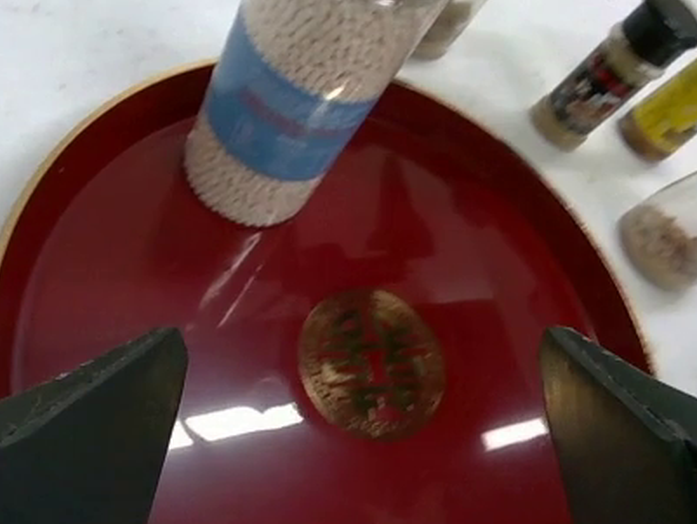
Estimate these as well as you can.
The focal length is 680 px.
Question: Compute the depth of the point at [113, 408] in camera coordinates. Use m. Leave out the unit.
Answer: 0.117

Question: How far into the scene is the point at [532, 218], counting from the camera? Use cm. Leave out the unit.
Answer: 37.7

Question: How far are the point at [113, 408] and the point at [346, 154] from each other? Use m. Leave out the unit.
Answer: 0.247

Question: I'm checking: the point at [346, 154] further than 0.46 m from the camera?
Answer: Nope.

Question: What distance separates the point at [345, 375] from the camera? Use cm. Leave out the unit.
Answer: 28.8

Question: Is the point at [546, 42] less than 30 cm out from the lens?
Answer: Nope.

